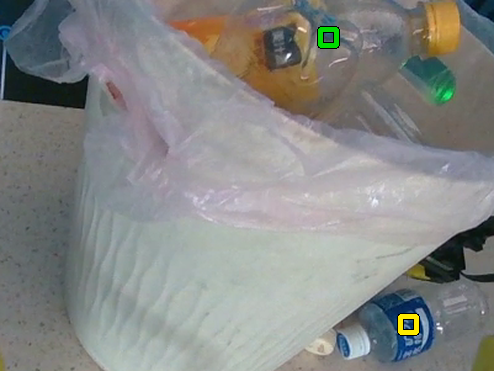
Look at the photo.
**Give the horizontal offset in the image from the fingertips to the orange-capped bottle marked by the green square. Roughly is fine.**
Right: 5 cm

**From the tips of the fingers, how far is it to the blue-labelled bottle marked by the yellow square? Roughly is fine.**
Roughly 42 cm

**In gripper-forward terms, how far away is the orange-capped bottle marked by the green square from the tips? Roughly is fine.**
Roughly 20 cm

